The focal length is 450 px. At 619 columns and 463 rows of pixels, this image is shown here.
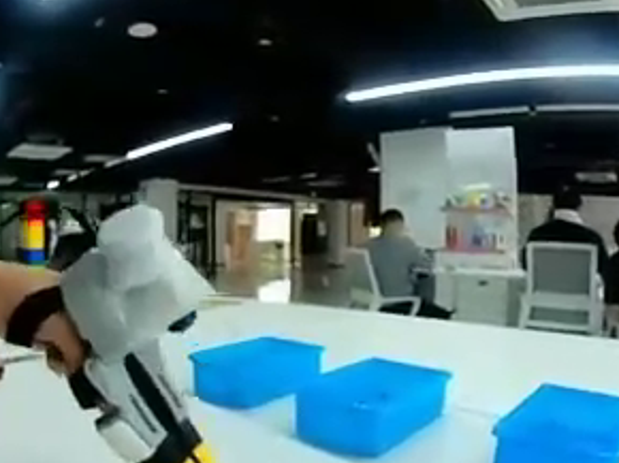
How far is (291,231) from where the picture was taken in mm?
4753

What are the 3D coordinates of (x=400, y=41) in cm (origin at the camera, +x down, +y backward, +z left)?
(-153.7, -334.8, -73.3)

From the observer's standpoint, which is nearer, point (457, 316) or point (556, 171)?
point (457, 316)

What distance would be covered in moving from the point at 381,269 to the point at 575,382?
8.366 feet

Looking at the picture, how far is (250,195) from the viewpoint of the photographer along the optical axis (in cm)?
481.1

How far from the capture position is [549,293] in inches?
96.55

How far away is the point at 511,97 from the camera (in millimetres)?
4392

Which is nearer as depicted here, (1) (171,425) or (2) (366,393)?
(1) (171,425)

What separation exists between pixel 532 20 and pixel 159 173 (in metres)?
4.05

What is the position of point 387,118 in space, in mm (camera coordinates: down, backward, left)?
(-1305, -5003, -891)

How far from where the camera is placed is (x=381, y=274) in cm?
315.9

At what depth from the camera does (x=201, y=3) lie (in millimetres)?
2853

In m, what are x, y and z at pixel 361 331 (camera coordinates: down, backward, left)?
(0.234, -1.041, -0.125)

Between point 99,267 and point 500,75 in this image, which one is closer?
point 99,267

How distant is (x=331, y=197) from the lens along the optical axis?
479.9cm

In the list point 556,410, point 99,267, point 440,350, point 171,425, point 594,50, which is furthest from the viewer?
point 594,50

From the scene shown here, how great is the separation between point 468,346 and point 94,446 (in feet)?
2.45

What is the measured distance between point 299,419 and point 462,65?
3.82m

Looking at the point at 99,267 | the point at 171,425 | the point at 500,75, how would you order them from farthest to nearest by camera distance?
1. the point at 500,75
2. the point at 171,425
3. the point at 99,267

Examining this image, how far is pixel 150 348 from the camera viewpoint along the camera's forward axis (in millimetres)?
290

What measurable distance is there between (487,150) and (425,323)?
3.49 meters

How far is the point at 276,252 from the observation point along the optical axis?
474.9 cm

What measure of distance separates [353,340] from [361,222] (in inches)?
153.44
